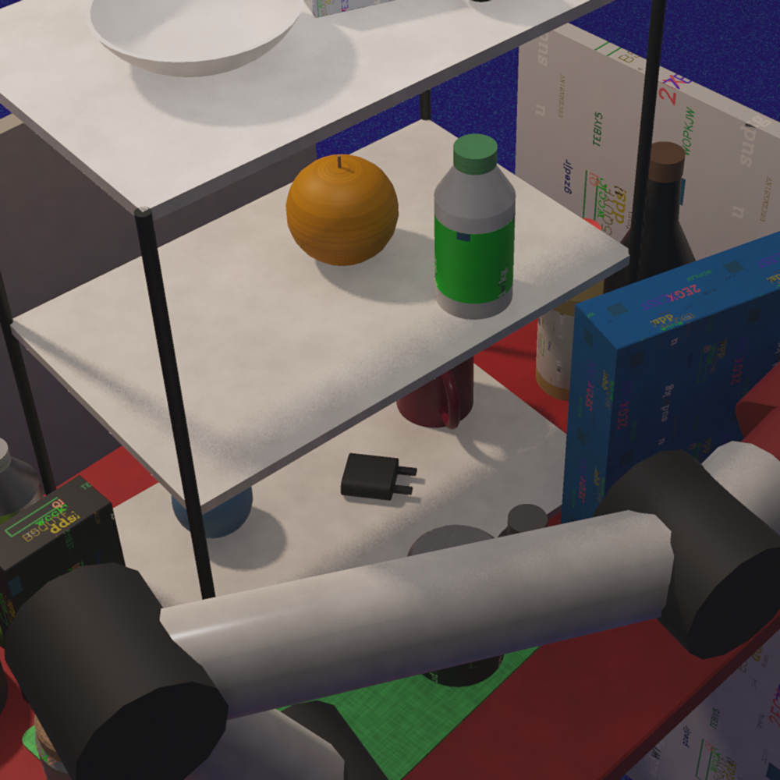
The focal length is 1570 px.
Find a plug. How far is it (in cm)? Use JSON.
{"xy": [374, 476], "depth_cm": 132.0}
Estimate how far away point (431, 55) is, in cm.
94.5
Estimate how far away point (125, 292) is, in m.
1.162
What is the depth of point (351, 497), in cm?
132.7
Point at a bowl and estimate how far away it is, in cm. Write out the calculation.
Location: (190, 32)
Edges: (97, 38), (282, 38)
Size in pixels = 282 - 97 = 185 px
True size ≈ 10.8 cm
Depth = focal length · true size / size in pixels = 1570 · 10.8 / 185 = 91.7 cm
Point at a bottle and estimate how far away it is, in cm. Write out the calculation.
Location: (474, 232)
Edges: (474, 134), (474, 319)
Size in pixels = 319 - 134 = 185 px
True size ≈ 13.7 cm
Depth = focal length · true size / size in pixels = 1570 · 13.7 / 185 = 116.3 cm
